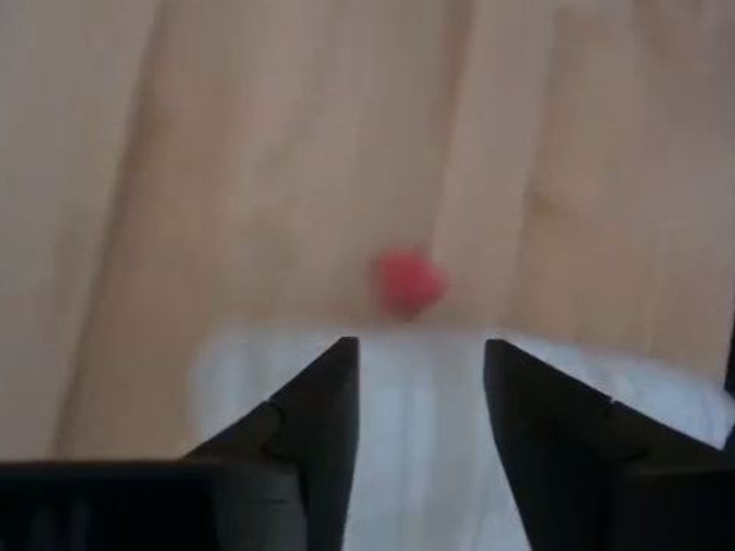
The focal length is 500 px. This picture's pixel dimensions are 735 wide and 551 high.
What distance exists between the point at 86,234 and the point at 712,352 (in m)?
0.340

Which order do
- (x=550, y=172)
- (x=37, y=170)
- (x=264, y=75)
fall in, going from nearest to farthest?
(x=37, y=170) → (x=264, y=75) → (x=550, y=172)

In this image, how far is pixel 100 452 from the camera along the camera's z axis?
0.207m

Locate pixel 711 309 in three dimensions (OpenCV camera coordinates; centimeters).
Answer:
(20.6, 2.1, 29.0)

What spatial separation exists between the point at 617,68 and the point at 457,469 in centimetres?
23.6

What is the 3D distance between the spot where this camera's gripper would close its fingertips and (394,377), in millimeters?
80

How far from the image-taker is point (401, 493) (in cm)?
18.3

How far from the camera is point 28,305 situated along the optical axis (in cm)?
20.2

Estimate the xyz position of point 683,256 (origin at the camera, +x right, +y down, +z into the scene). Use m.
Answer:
(0.186, -0.011, 0.286)

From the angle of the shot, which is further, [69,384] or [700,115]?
[700,115]

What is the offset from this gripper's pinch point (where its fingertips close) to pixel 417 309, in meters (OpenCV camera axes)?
(0.012, -0.003, 0.131)

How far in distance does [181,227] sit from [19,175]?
65 mm

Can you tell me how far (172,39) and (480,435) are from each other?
214mm

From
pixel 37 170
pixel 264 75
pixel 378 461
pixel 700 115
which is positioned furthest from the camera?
pixel 700 115

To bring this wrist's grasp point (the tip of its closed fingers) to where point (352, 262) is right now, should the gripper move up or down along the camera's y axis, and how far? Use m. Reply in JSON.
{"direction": "up", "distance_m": 0.026}

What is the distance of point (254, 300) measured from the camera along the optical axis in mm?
224

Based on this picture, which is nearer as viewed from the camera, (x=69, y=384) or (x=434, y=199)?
(x=69, y=384)

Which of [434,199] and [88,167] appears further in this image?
[434,199]

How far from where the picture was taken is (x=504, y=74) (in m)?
0.258

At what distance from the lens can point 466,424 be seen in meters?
0.196

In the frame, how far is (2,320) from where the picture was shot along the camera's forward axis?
7.86 inches

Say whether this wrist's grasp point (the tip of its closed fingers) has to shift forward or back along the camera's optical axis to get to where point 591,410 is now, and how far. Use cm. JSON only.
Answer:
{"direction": "back", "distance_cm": 3.8}

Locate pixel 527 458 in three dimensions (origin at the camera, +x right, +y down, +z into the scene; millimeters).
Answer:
(27, 31, 83)

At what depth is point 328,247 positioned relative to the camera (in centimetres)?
23.3

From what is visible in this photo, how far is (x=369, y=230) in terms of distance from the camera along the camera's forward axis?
0.781 ft

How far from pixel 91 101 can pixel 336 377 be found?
0.190 metres

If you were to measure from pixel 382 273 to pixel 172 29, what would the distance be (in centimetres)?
14.2
